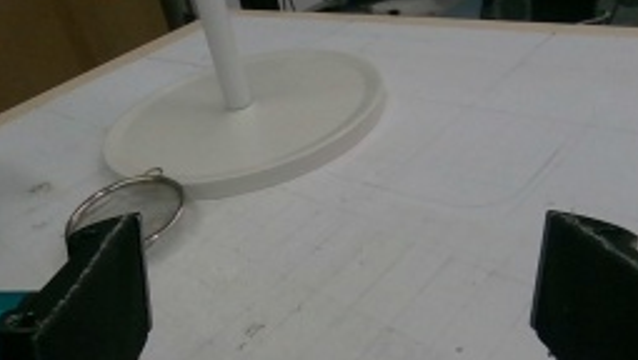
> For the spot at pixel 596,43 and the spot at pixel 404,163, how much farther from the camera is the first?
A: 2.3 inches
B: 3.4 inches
B
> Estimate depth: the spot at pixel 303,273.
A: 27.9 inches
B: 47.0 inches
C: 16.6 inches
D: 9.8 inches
D
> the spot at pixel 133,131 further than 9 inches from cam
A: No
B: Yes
B
